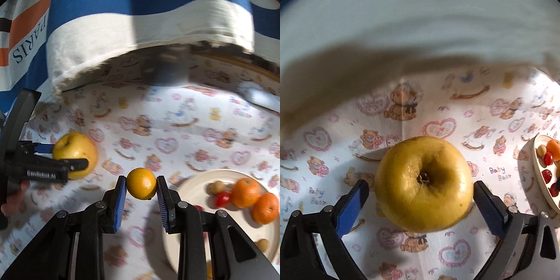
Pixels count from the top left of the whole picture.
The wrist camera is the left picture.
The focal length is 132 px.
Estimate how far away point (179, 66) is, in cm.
15.7
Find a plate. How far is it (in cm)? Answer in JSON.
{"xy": [192, 189], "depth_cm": 18.2}
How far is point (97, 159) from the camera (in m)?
0.23
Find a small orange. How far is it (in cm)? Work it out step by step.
Position in the image: (141, 183)
Edge pixels: (141, 167), (141, 199)
Apparent span = 199 − 167 = 32 px
True span ≈ 2.8 cm
Distance from the camera = focal length × true span ÷ apparent span = 132 × 2.8 ÷ 32 = 11.5 cm
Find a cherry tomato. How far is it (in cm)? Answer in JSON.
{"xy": [222, 198], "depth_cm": 15.1}
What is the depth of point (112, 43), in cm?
8.5
